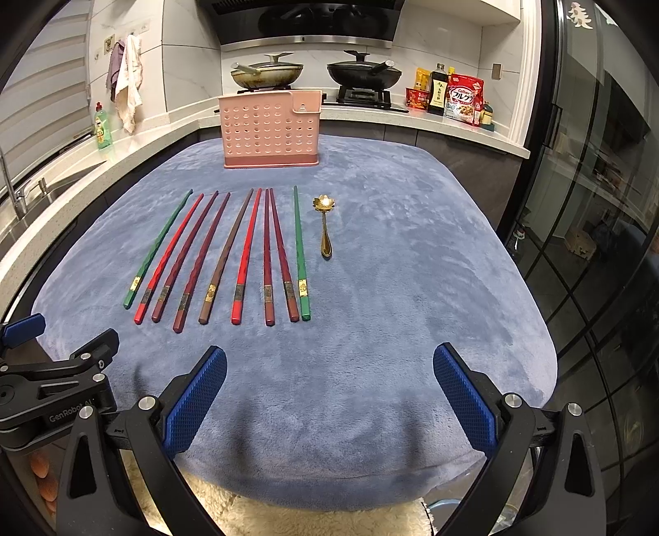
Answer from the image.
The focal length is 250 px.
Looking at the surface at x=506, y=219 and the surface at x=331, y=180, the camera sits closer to the surface at x=331, y=180.
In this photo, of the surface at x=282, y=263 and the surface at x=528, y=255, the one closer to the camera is the surface at x=282, y=263.
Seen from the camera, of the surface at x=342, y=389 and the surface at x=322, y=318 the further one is the surface at x=322, y=318.
